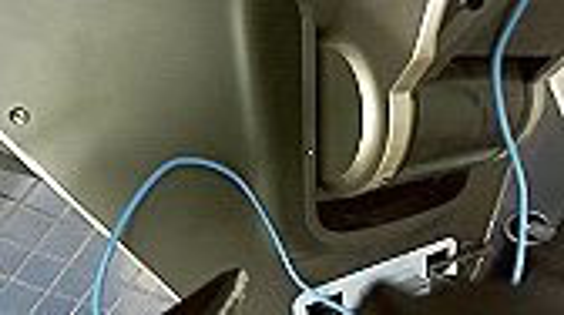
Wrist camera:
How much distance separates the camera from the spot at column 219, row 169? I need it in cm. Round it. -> 22cm.
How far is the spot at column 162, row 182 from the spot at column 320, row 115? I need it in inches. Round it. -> 5in.
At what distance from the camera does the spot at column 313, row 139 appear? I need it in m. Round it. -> 0.22m.
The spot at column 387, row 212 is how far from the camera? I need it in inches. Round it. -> 12in.
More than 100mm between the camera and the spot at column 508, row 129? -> Yes.
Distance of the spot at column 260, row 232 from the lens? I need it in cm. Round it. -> 25cm.
